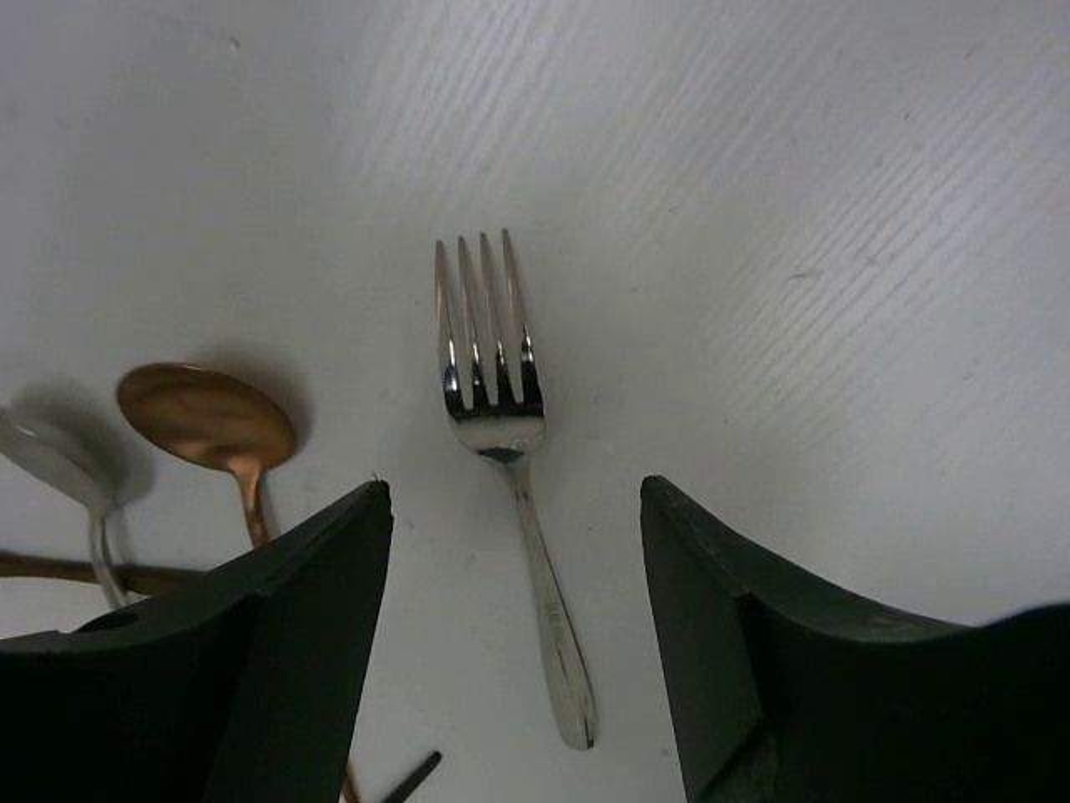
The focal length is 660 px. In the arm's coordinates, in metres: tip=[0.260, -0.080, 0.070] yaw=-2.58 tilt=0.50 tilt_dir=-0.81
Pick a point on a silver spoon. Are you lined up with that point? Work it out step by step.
Silver spoon: at (39, 447)
Going straight down, the gripper lands at: (533, 426)
Gap right in the image ≈ -0.150 m
Gap up in the image ≈ -0.010 m
Image right, in the arm's axes = (cos(yaw), sin(yaw)) = (cos(-2.58), sin(-2.58)) = (-0.846, -0.533)
Image up, in the arm's axes = (-sin(yaw), cos(yaw)) = (0.533, -0.846)
Move = gap right · image right + gap up · image up = -0.150 · (-0.846, -0.533) + (-0.010) · (0.533, -0.846) = (0.122, 0.088) m
Goal = tip + move = (0.260, -0.080) + (0.122, 0.088) = (0.382, 0.008) m
Distance to move = √(0.122² + 0.088²) = 0.150 m
Lined up (within 0.02 m)? 0.150 ≥ 0.02, so no
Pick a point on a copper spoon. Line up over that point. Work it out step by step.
Copper spoon: at (209, 419)
Going straight down, the gripper lands at: (533, 426)
Gap right in the image ≈ -0.095 m
Gap up in the image ≈ -0.001 m
Image right, in the arm's axes = (cos(yaw), sin(yaw)) = (cos(-2.58), sin(-2.58)) = (-0.846, -0.533)
Image up, in the arm's axes = (-sin(yaw), cos(yaw)) = (0.533, -0.846)
Move = gap right · image right + gap up · image up = -0.095 · (-0.846, -0.533) + (-0.001) · (0.533, -0.846) = (0.080, 0.051) m
Goal = tip + move = (0.260, -0.080) + (0.080, 0.051) = (0.340, -0.029) m
Distance to move = √(0.080² + 0.051²) = 0.095 m
Already lined up (within 0.02 m)? 0.095 ≥ 0.02, so no
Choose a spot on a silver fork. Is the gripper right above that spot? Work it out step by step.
Silver fork: at (499, 422)
Going straight down, the gripper lands at: (533, 426)
Gap right in the image ≈ -0.010 m
Gap up in the image ≈ 0.001 m
Image right, in the arm's axes = (cos(yaw), sin(yaw)) = (cos(-2.58), sin(-2.58)) = (-0.846, -0.533)
Image up, in the arm's axes = (-sin(yaw), cos(yaw)) = (0.533, -0.846)
Move = gap right · image right + gap up · image up = -0.010 · (-0.846, -0.533) + 0.001 · (0.533, -0.846) = (0.009, 0.004) m
Goal = tip + move = (0.260, -0.080) + (0.009, 0.004) = (0.269, -0.076) m
Distance to move = √(0.009² + 0.004²) = 0.010 m
Lined up (within 0.02 m)? 0.010 < 0.02, so yes
